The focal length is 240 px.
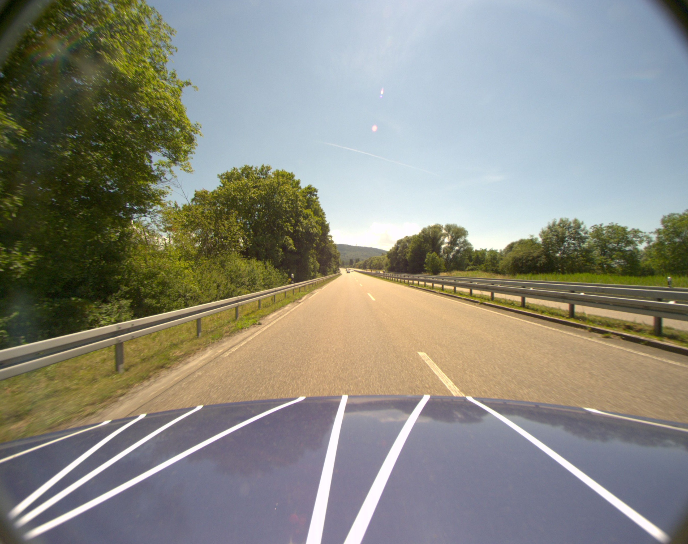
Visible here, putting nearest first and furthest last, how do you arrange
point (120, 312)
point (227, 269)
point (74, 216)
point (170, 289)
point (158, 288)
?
point (74, 216) → point (120, 312) → point (158, 288) → point (170, 289) → point (227, 269)

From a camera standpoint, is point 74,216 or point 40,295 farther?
point 74,216

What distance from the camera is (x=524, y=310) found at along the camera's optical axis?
916 centimetres

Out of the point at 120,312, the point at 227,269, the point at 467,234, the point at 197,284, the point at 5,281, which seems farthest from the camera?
the point at 467,234

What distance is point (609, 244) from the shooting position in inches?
2007

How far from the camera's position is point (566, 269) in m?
32.7

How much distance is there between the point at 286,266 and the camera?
27242 mm

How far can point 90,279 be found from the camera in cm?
628

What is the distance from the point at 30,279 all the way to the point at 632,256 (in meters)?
74.3

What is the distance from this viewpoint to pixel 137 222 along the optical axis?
7.84 m

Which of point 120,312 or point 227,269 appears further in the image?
point 227,269

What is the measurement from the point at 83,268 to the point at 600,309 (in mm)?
12666

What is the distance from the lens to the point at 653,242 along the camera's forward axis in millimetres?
36919

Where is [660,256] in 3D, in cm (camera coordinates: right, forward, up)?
(4685, 3590, 266)

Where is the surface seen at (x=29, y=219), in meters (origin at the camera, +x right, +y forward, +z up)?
(-5.87, 4.49, 1.03)

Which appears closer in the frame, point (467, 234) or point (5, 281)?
point (5, 281)

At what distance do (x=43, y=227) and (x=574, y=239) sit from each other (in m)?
42.1

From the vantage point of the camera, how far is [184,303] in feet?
31.3

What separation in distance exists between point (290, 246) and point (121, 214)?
1879 cm

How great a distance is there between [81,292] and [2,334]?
237 centimetres

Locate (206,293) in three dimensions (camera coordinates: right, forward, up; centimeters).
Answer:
(-610, 1060, -84)

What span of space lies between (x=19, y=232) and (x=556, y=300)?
41.9 ft

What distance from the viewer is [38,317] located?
180 inches
